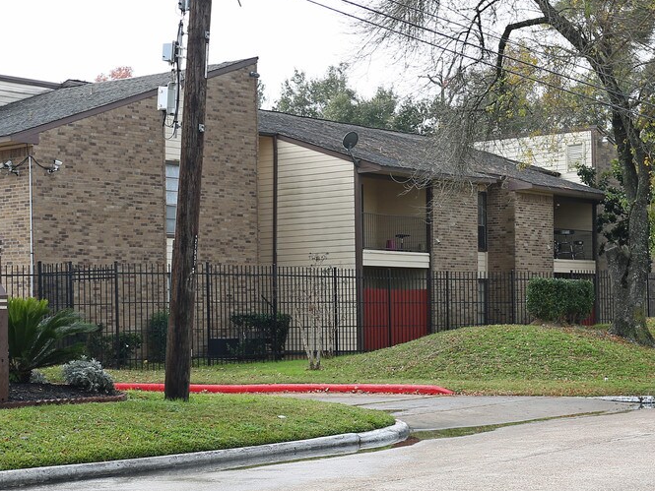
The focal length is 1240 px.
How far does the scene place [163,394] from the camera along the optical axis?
1746 centimetres

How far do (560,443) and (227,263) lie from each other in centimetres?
1966

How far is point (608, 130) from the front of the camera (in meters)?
31.1

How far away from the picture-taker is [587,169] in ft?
158

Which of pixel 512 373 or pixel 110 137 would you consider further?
pixel 110 137

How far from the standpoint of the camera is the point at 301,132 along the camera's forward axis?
3753 cm

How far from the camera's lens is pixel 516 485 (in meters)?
10.8

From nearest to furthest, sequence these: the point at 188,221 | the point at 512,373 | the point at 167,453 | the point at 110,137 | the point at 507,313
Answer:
the point at 167,453 < the point at 188,221 < the point at 512,373 < the point at 110,137 < the point at 507,313

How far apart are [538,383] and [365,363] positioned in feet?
14.9

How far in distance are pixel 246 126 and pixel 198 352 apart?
21.6ft

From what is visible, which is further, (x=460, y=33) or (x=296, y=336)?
(x=296, y=336)

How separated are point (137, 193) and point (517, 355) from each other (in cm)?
1064

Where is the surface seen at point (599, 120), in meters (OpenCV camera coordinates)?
(6.57, -3.04, 30.53)

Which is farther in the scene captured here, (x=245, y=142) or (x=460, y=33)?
(x=245, y=142)

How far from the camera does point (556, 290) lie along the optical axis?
104ft

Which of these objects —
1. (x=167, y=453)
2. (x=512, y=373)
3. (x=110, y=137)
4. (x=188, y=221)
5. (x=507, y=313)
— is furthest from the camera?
(x=507, y=313)

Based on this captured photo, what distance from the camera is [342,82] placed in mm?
79395

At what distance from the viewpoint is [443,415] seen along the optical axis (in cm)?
1870

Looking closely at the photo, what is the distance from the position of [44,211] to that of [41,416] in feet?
50.1

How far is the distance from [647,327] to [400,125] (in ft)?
143

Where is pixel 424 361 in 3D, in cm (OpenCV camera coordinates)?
(204, 247, 2665)

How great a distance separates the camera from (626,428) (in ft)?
54.1

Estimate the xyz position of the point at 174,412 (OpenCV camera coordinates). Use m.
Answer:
(-1.87, 2.05, 15.17)
